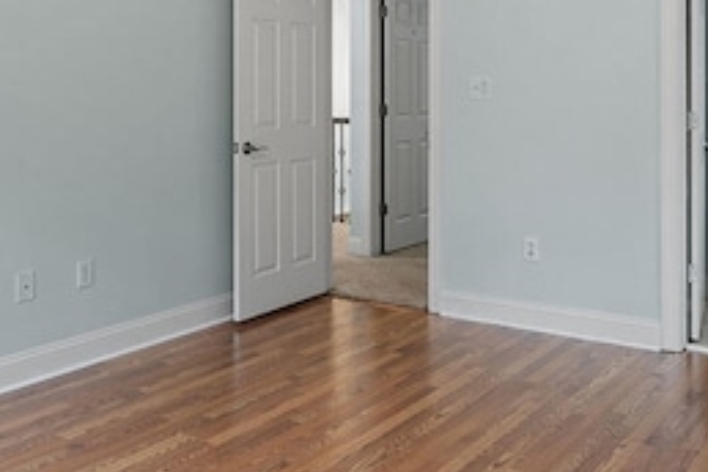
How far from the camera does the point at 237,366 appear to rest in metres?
4.00

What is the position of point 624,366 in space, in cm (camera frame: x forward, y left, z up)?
(380, -124, -58)

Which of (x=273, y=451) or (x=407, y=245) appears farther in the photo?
(x=407, y=245)

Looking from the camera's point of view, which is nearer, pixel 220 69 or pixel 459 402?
pixel 459 402

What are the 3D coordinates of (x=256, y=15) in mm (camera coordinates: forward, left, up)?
(4484, 526, 1216)

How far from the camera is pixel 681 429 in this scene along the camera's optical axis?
10.2 ft

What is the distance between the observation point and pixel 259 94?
4.59 meters

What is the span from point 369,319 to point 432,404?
1.30m

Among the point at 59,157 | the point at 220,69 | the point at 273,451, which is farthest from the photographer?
the point at 220,69

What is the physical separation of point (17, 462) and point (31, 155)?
130 cm

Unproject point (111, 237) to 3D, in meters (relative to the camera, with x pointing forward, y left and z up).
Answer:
(4.12, 1.13, 0.02)

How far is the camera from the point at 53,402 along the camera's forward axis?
143 inches

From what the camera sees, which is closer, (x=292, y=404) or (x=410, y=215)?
(x=292, y=404)

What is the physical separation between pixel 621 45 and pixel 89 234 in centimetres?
268

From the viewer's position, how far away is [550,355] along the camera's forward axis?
3990mm

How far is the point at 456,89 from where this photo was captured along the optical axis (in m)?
4.47

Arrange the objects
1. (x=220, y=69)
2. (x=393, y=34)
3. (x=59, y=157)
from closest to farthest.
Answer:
1. (x=59, y=157)
2. (x=220, y=69)
3. (x=393, y=34)

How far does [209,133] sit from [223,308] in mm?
963

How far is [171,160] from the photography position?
4.34m

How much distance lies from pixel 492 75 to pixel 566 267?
1.08 meters

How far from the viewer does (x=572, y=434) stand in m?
3.11

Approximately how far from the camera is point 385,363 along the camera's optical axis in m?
3.97

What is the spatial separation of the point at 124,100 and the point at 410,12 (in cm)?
308
